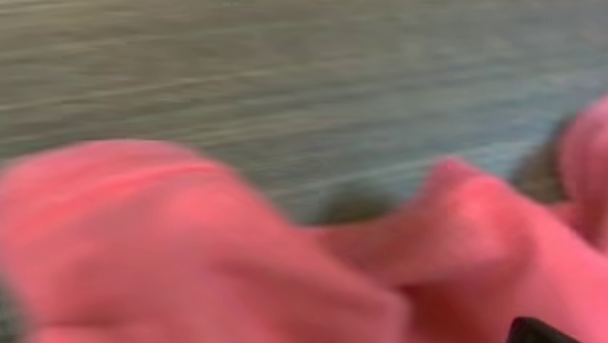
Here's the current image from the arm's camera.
- measured depth of pixel (47, 269): 12.6 centimeters.
- which nearer pixel (500, 87) vs pixel (17, 331): Pixel (17, 331).
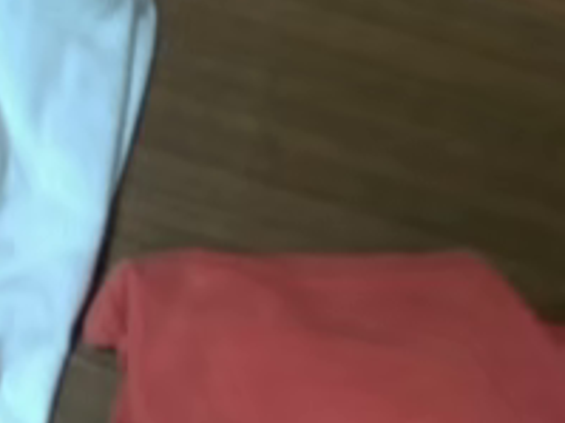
- measured depth of pixel (430, 322): 29.3 centimeters.
- which nearer pixel (72, 239) vs pixel (393, 106): Pixel (72, 239).
